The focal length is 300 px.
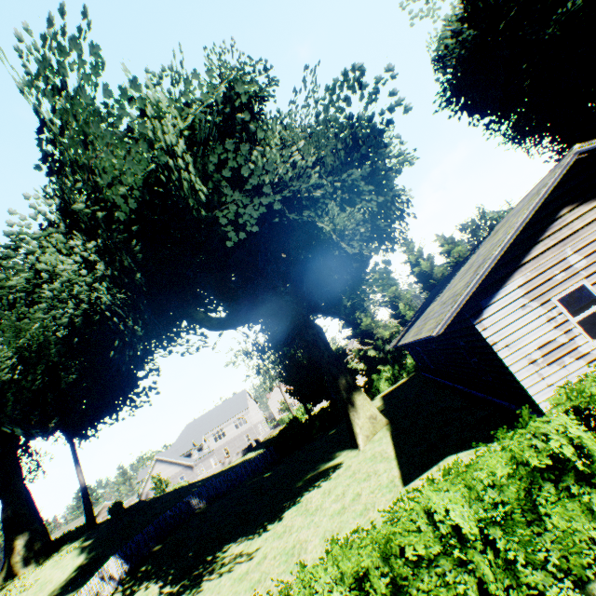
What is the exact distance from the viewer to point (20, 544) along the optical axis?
2466 cm

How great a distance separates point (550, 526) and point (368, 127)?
17.8 m

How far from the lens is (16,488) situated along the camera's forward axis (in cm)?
2614

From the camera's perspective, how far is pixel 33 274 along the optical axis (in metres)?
13.5

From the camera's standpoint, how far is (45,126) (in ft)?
25.4

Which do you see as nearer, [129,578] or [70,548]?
[129,578]

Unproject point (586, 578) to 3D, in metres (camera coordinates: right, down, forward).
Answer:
(3.69, 3.60, 3.82)

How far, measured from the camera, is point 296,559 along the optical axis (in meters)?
9.25

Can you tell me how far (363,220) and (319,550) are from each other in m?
15.0

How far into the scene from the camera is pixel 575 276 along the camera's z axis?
845 centimetres

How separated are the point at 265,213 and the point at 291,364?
1225 inches

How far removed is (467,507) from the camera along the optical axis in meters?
4.18

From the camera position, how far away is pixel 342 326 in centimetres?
3016

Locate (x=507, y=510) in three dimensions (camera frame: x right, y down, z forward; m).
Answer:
(2.91, 2.95, 4.13)

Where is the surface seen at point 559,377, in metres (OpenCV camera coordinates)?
(7.10, 2.16, 8.10)

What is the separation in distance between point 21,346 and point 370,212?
25434mm

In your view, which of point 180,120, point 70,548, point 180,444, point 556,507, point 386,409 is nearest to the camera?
point 556,507

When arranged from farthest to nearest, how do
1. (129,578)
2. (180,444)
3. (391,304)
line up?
(180,444) → (391,304) → (129,578)

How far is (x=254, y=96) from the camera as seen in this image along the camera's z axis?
440 inches

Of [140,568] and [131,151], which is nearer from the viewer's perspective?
[131,151]

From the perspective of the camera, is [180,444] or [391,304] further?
[180,444]

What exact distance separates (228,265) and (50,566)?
28.8 meters

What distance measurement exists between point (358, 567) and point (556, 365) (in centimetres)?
772
